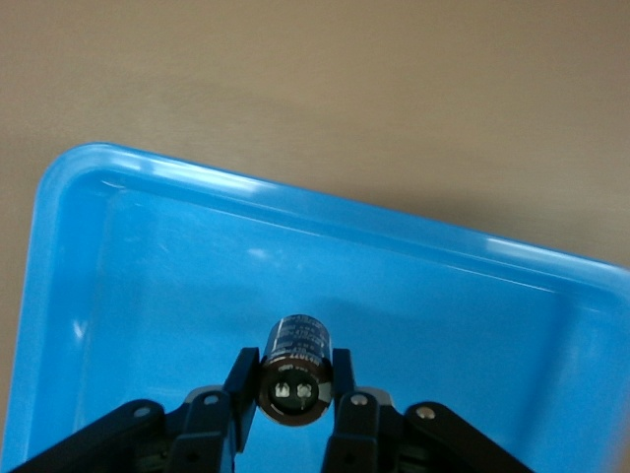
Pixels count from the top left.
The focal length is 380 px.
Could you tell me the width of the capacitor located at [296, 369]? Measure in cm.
It measures about 2.7 cm.
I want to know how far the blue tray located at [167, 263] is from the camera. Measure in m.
Approximately 0.228 m.
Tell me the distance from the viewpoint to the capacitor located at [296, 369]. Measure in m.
It's 0.142 m away.
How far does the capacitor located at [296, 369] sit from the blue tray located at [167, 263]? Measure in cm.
It's about 12.4 cm.
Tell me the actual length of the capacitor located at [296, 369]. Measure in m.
I'd put the capacitor located at [296, 369] at 0.047 m.
